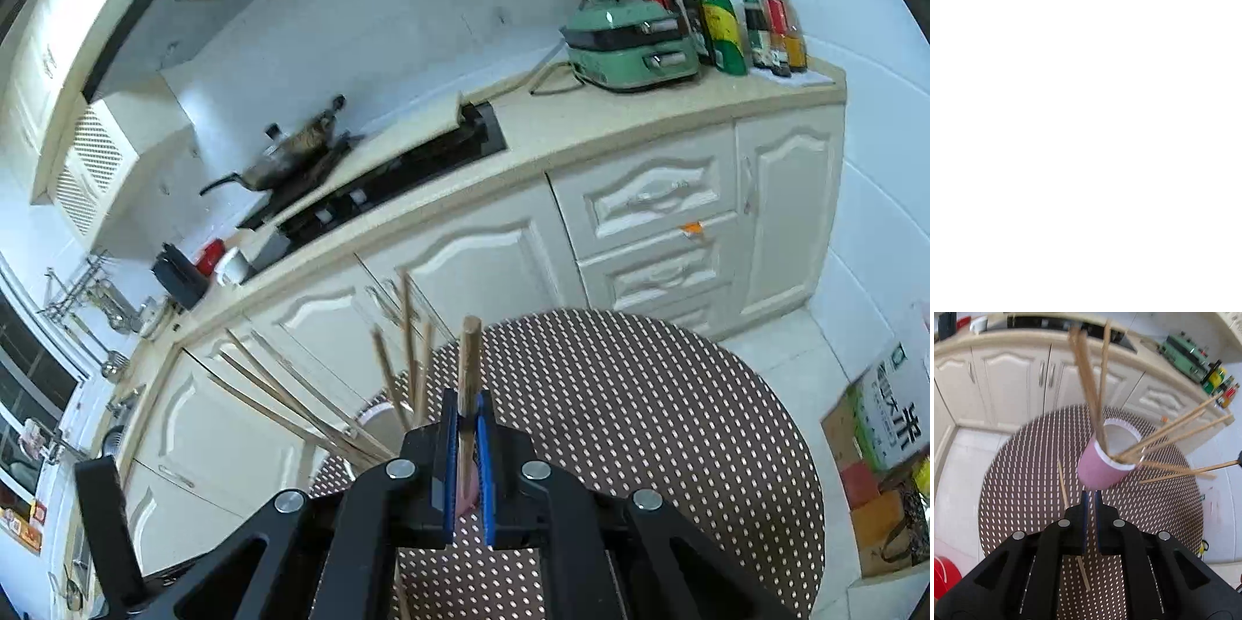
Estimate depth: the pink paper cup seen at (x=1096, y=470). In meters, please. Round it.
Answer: approx. 0.20 m
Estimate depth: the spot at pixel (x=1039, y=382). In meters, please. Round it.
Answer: approx. 0.56 m
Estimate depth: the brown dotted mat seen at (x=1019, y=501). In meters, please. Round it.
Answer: approx. 0.23 m
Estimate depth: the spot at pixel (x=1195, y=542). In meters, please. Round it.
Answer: approx. 0.28 m
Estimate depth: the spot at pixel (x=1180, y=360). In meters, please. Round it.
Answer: approx. 0.50 m
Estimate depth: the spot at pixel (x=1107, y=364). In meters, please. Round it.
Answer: approx. 0.47 m
